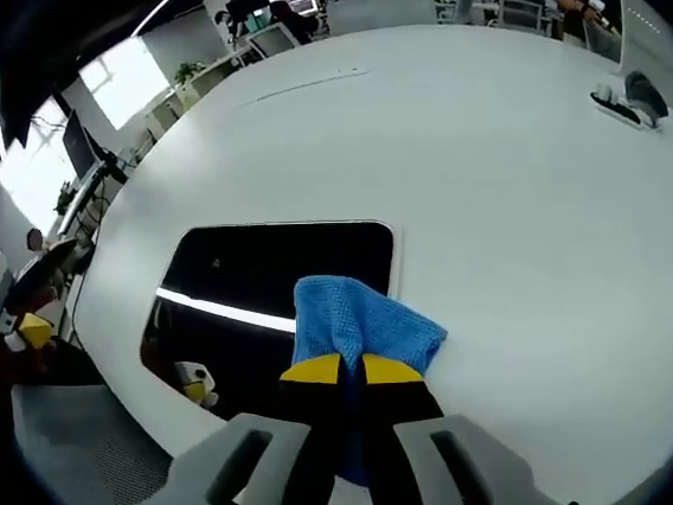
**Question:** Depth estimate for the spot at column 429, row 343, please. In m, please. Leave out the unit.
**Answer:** 0.107

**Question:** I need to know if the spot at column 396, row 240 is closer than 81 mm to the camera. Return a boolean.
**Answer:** False

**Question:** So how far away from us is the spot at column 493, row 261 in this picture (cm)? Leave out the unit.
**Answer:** 13.8

